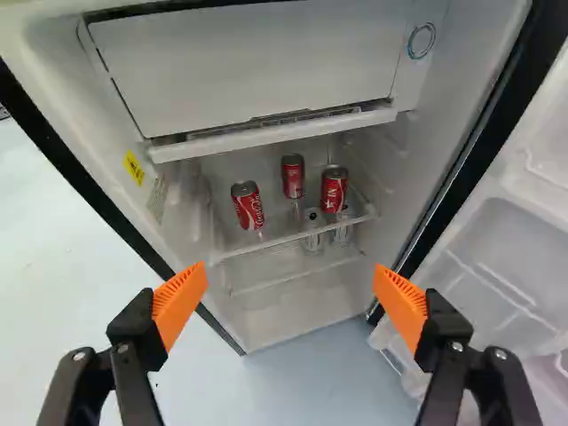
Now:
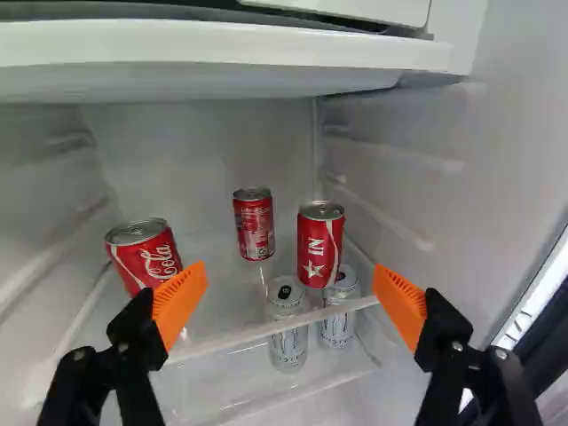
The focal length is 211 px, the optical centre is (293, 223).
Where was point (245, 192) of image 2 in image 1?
[287, 157]
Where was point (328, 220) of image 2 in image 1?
[339, 179]
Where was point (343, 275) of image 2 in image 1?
[346, 206]
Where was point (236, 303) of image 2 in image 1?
[278, 224]
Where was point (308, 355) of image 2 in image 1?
[324, 250]
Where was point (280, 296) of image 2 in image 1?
[310, 218]
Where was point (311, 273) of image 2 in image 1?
[328, 206]
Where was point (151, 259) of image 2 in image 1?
[253, 202]
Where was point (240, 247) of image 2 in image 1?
[285, 190]
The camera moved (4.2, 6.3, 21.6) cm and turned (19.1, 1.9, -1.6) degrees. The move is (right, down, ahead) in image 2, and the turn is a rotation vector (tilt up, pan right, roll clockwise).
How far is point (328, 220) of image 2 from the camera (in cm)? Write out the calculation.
Same point in image 1: (339, 179)
Lens distortion: small
With the camera's turn undone = (339, 179) rotated by (-19.1, -1.9, 1.6) degrees = (331, 251)
Shift in y = 251 - 220 = 31 px
Pixels from centre = 251 - 223 = 28 px
Depth = (focal length * move down - pixels from centre * move ahead) / shift = (211 * 6.3 - 28 * 21.6) / 31 = (1329.3 - 604.8) / 31 = 724.5 / 31 = 23.4 cm
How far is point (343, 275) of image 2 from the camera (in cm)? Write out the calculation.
Same point in image 1: (346, 206)
Lens distortion: small
With the camera's turn undone = (346, 206) rotated by (-19.1, -1.9, 1.6) degrees = (340, 279)
Shift in y = 279 - 275 = 4 px, too small to triangulate
Estimated depth: about 32.5 cm
